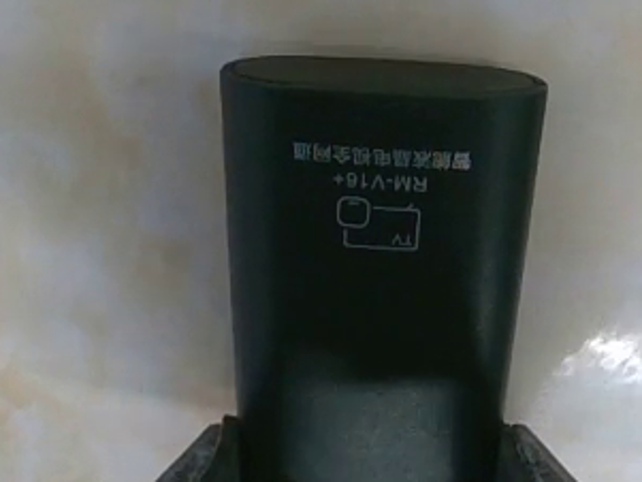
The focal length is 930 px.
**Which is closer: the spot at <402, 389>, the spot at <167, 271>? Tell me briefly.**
Going with the spot at <402, 389>.

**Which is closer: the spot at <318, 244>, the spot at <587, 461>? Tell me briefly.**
Going with the spot at <318, 244>.

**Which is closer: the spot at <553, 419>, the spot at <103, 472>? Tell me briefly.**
Going with the spot at <553, 419>.

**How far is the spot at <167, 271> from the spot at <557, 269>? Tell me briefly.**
Close to 6.1 centimeters.

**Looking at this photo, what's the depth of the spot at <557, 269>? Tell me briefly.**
I'd say 13.5 centimeters.

